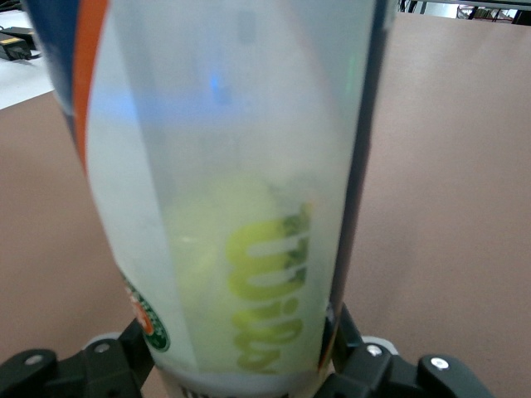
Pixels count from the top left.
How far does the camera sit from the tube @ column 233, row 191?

6.9 cm

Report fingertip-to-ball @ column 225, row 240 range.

10.5 cm

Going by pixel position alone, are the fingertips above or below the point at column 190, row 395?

above

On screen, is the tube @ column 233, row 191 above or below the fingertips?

above

